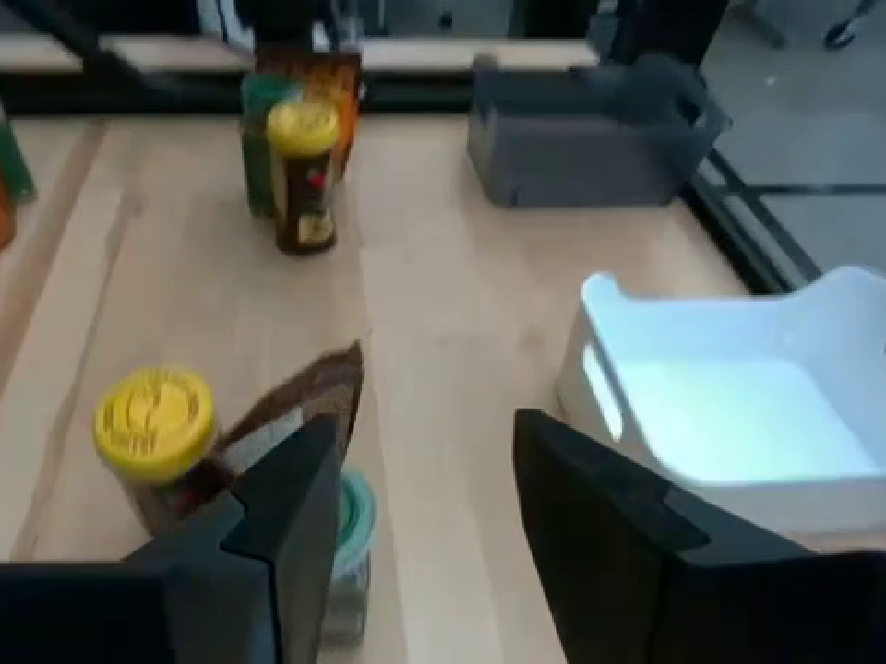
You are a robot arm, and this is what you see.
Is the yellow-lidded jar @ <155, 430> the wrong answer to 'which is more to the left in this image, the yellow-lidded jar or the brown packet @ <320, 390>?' no
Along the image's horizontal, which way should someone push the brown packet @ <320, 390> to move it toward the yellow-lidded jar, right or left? left
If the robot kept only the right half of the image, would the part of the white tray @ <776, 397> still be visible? yes
